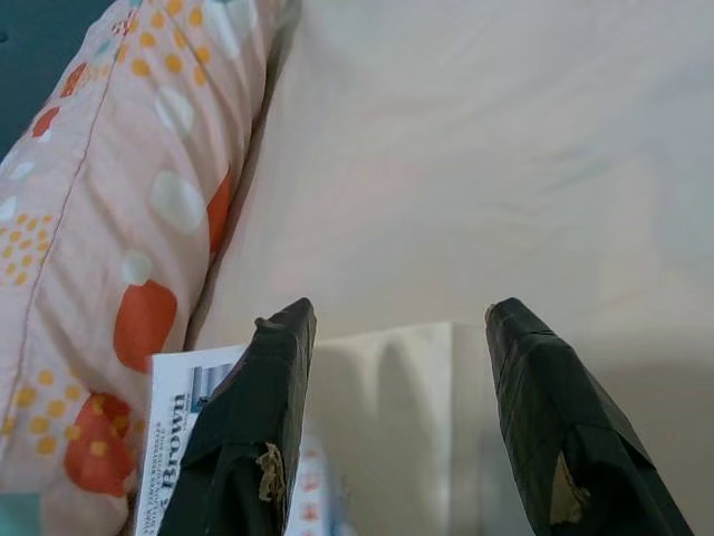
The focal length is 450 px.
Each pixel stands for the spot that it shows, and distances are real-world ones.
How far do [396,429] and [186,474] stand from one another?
3.53 inches

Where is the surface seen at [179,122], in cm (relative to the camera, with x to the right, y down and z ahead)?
(-13.5, -10.9, 34.8)

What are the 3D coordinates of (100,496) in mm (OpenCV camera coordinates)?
(-158, 143, 282)

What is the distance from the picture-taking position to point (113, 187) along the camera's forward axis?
310mm

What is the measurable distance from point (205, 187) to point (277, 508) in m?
0.330

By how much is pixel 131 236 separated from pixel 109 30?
0.162 metres

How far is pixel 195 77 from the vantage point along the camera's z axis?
14.36 inches

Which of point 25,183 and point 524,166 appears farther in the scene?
point 25,183

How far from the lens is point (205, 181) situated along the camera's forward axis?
0.364 meters

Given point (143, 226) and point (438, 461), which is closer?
point (438, 461)

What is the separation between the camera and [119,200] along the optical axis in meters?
0.311

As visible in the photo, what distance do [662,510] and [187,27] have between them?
416 millimetres

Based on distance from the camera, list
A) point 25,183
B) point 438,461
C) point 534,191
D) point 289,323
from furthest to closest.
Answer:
point 25,183 → point 534,191 → point 438,461 → point 289,323

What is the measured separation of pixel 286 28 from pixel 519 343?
1.346 feet

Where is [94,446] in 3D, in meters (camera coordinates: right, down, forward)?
(-0.162, 0.112, 0.281)

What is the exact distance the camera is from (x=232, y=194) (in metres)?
0.379

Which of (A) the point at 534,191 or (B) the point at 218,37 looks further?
(B) the point at 218,37

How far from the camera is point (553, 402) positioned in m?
0.071

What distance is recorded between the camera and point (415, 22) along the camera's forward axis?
0.848 feet

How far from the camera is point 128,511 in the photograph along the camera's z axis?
11.41 inches

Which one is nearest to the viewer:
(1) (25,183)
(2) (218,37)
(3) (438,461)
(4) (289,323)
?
(4) (289,323)

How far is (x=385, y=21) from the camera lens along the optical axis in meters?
0.280

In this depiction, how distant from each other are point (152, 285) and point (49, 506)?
14.1 cm
